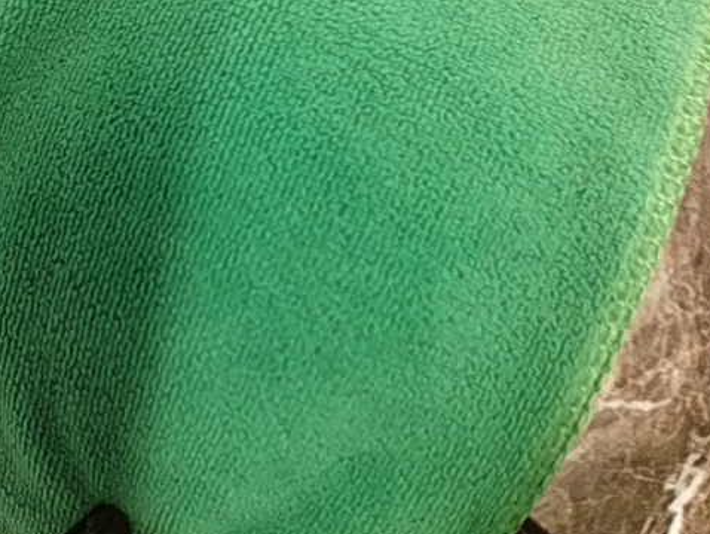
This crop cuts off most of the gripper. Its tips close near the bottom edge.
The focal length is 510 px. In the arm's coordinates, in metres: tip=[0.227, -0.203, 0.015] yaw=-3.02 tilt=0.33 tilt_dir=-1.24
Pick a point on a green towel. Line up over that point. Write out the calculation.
Green towel: at (251, 217)
Going straight down, the gripper lands at: (302, 530)
Error right in the image ≈ -0.006 m
Error up in the image ≈ 0.062 m
Image right, in the arm's axes = (cos(yaw), sin(yaw)) = (cos(-3.02), sin(-3.02)) = (-0.993, -0.121)
Image up, in the arm's axes = (-sin(yaw), cos(yaw)) = (0.121, -0.993)
Move = error right × image right + error up × image up = -0.006 × (-0.993, -0.121) + 0.062 × (0.121, -0.993) = (0.013, -0.061) m
Goal = tip + move = (0.227, -0.203) + (0.013, -0.061) = (0.240, -0.264) m
Distance to move = √(0.013² + (-0.061)²) = 0.062 m
Lined up to begin with (within 0.02 m)? 0.062 ≥ 0.02, so no
